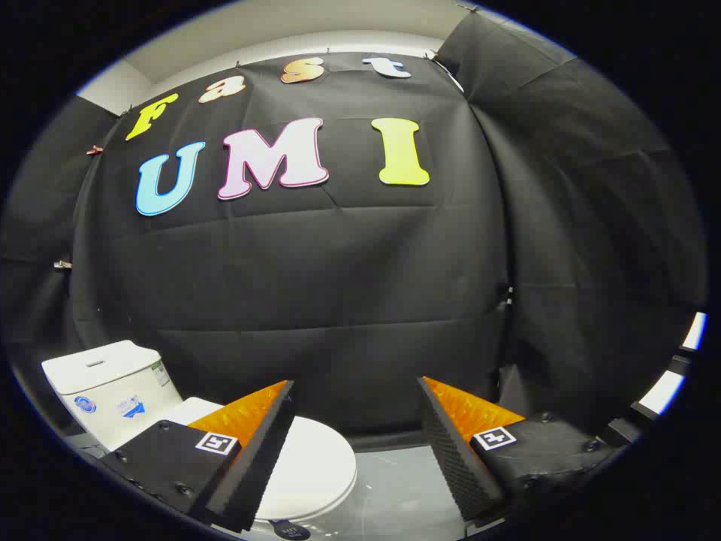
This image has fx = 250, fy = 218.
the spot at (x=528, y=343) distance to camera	61.6 centimeters
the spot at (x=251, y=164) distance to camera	68.0 centimeters
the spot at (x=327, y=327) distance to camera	67.5 centimeters
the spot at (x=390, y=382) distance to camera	68.3 centimeters
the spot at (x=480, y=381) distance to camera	71.5 centimeters
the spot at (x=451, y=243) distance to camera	71.4 centimeters
